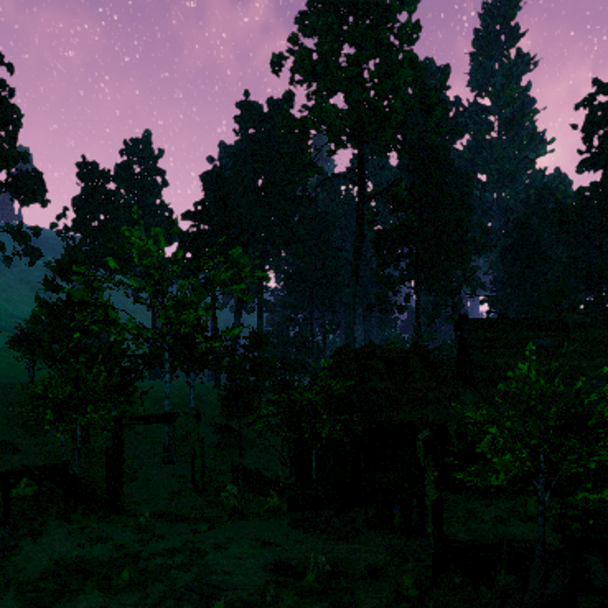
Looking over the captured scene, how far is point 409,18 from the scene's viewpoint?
58128mm

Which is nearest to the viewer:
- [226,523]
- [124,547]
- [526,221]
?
[124,547]

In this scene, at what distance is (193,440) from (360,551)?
1085 cm

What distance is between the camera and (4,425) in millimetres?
38702

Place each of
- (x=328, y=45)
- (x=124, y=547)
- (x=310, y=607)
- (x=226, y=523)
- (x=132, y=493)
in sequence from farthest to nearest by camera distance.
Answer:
1. (x=328, y=45)
2. (x=132, y=493)
3. (x=226, y=523)
4. (x=124, y=547)
5. (x=310, y=607)

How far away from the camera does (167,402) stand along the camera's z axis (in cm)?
3033

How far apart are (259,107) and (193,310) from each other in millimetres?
51360

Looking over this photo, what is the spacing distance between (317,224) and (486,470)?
212ft

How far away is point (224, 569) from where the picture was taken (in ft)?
43.3

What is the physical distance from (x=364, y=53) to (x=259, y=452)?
139 feet

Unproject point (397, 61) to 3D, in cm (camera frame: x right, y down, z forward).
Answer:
(989, -2463, 5864)

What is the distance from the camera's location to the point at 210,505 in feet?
66.8

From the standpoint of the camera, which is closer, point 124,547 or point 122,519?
point 124,547

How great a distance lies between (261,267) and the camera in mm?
68843

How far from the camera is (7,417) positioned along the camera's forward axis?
39.4 meters

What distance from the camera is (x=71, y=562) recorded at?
13.5 metres

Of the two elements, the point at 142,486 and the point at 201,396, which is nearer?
the point at 142,486

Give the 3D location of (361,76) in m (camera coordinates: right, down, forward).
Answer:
(5.76, -21.75, 55.15)

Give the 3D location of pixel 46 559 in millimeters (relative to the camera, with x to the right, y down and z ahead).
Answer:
(-7018, 6996, 13802)

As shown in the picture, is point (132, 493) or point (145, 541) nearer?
point (145, 541)

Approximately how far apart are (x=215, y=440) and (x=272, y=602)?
30.8 m

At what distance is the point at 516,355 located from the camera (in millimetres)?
25463

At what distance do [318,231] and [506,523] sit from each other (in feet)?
185
